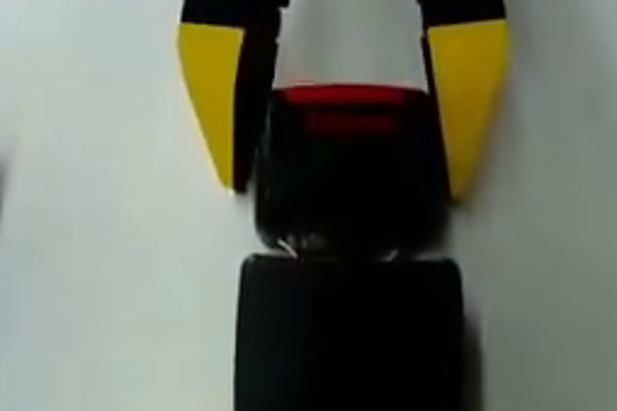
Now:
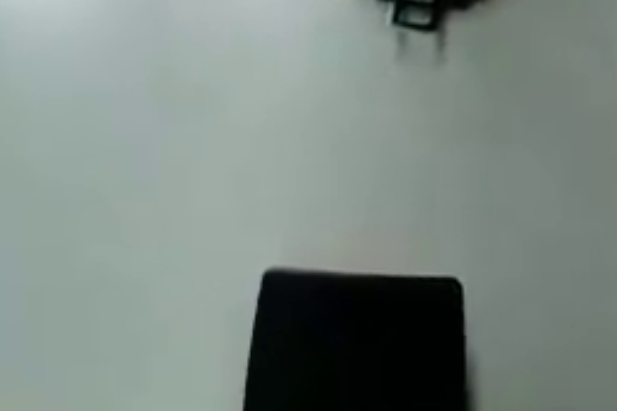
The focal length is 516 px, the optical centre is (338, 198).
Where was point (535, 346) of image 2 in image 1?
[61, 151]
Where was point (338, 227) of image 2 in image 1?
out of view
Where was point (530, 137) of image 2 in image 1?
out of view
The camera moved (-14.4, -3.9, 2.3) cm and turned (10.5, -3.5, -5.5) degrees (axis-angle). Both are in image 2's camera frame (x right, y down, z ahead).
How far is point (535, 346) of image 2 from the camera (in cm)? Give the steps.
Same point in image 1: (61, 151)
Lens distortion: too large to triangulate
Estimated depth ~ 14.2 cm
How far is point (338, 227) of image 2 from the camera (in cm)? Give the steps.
Same point in image 1: out of view, so can't triangulate
Estimated depth ~ 16.8 cm
